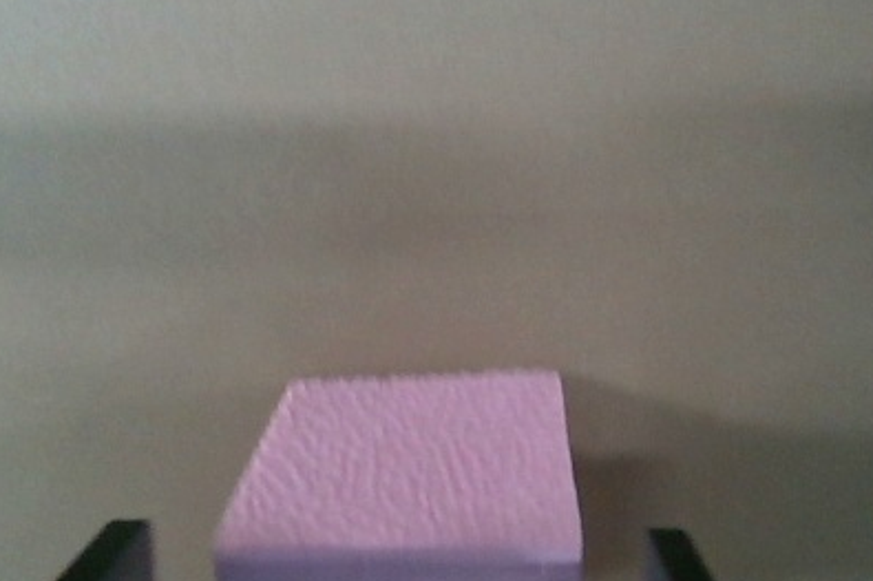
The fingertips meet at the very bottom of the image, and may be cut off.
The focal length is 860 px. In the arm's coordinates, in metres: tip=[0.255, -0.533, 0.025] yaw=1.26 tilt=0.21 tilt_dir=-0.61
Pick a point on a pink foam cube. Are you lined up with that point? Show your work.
Pink foam cube: at (403, 473)
Where the gripper would land: (399, 573)
Error right in the picture ~ 0.002 m
Error up in the picture ~ 0.026 m
Picture right, in the arm's axes = (cos(yaw), sin(yaw)) = (cos(1.26), sin(1.26)) = (0.306, 0.952)
Picture up, in the arm's axes = (-sin(yaw), cos(yaw)) = (-0.952, 0.306)
Move = error right * picture right + error up * picture up = 0.002 * (0.306, 0.952) + 0.026 * (-0.952, 0.306) = (-0.024, 0.010) m
Goal = tip + move = (0.255, -0.533) + (-0.024, 0.010) = (0.231, -0.523) m
Length of the move = sqrt((-0.024)**2 + 0.010**2) = 0.026 m
Lined up (within 0.02 m)? 0.026 >= 0.02, so no
